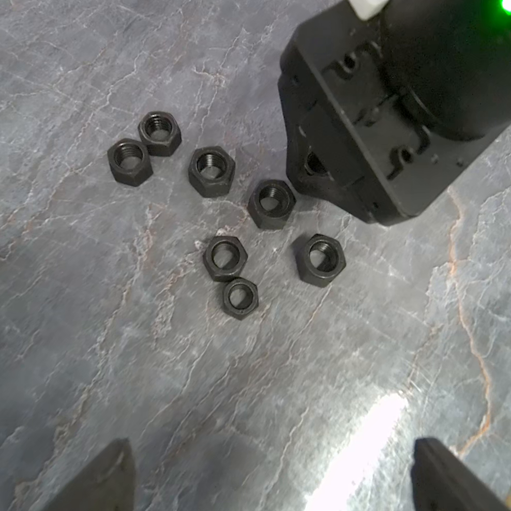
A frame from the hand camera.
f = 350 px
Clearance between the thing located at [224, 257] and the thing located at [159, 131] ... 5.6 cm
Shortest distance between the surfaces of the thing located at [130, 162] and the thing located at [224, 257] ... 5.1 cm
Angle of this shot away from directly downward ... 20°
